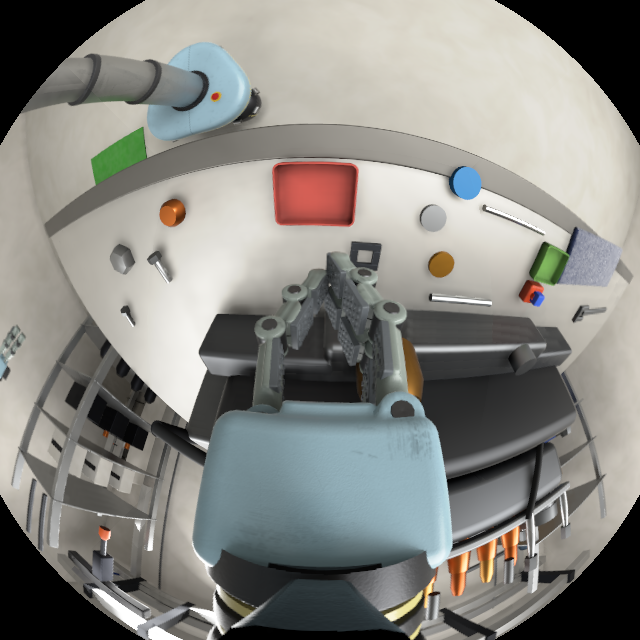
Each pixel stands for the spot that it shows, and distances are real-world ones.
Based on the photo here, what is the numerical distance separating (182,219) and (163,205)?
0.04 metres

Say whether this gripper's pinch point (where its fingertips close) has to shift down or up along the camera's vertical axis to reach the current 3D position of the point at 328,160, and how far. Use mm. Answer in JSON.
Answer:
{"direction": "up", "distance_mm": 190}

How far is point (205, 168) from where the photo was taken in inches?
9.25

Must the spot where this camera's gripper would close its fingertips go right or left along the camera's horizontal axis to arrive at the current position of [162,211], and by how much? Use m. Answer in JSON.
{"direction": "left", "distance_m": 0.257}

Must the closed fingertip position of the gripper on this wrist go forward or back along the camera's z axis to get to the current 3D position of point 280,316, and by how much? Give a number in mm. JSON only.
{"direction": "back", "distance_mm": 35}

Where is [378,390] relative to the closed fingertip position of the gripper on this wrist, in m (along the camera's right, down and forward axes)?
(0.016, 0.047, -0.072)

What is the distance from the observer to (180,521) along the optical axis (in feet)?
4.99

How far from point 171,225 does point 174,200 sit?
0.04m

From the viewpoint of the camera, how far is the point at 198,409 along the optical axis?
1.550 ft

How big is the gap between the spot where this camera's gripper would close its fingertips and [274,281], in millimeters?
257

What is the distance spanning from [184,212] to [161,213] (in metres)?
0.04

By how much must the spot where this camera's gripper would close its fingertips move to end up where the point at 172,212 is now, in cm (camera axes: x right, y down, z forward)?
(-23.7, -14.7, 11.8)

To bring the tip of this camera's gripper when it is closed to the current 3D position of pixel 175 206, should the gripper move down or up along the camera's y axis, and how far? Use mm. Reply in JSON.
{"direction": "up", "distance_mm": 156}

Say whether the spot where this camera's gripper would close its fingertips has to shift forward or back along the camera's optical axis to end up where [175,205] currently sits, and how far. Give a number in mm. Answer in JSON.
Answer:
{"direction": "forward", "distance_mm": 116}

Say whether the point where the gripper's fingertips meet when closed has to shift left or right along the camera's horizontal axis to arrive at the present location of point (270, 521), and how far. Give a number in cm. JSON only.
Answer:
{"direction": "left", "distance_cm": 1.6}

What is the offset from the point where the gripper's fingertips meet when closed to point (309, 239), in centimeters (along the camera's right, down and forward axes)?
(-2.1, -10.2, 18.1)

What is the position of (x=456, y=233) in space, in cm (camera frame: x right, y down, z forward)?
(22.6, -14.3, 29.5)

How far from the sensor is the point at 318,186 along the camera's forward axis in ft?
0.86

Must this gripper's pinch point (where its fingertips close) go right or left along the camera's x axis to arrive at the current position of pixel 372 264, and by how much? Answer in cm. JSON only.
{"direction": "right", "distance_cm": 8.0}

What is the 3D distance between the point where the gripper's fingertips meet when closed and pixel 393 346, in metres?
0.08
